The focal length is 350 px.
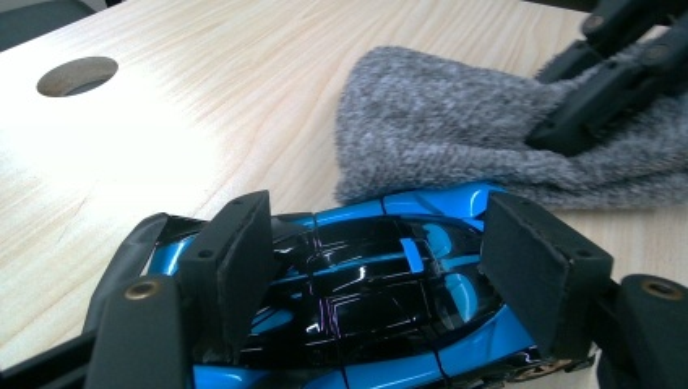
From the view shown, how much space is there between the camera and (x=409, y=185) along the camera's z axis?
0.388ft

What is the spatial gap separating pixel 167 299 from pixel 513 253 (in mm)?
71

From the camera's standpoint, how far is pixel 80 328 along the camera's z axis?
126mm

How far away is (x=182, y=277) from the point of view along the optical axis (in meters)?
0.064

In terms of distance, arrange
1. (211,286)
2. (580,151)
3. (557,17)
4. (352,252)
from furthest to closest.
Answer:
(557,17) > (580,151) > (352,252) > (211,286)

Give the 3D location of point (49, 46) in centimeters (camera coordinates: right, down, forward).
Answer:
(-22.4, -11.3, 26.5)

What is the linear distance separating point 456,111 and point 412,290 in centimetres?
8.1

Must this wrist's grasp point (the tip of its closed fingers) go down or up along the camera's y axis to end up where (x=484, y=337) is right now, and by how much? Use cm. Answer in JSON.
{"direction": "down", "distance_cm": 2.7}

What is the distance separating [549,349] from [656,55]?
11.1 centimetres

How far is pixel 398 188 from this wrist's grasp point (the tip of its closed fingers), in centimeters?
1.4

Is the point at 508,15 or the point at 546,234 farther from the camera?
the point at 508,15

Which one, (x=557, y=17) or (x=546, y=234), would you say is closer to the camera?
(x=546, y=234)

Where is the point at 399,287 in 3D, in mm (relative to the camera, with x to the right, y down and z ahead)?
(14, 23, 86)

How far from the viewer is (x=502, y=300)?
0.289 feet

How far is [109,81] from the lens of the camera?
0.757 ft

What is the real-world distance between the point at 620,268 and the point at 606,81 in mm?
70

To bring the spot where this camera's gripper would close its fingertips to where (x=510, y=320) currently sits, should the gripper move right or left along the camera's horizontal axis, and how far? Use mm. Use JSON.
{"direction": "right", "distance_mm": 31}

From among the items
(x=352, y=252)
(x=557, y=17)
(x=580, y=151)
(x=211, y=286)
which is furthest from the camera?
(x=557, y=17)

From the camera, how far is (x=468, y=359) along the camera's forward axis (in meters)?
0.081

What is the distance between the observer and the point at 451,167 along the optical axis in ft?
0.377

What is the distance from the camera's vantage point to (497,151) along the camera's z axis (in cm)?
13.5

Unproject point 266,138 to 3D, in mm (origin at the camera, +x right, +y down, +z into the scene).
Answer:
(-41, -30, 188)

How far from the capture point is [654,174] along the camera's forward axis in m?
0.137

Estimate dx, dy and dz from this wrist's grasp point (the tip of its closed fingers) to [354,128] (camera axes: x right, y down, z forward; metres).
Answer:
(-0.005, -0.034, 0.030)

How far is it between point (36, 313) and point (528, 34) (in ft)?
1.031

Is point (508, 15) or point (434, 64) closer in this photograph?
point (434, 64)

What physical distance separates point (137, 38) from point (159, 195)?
17.5 centimetres
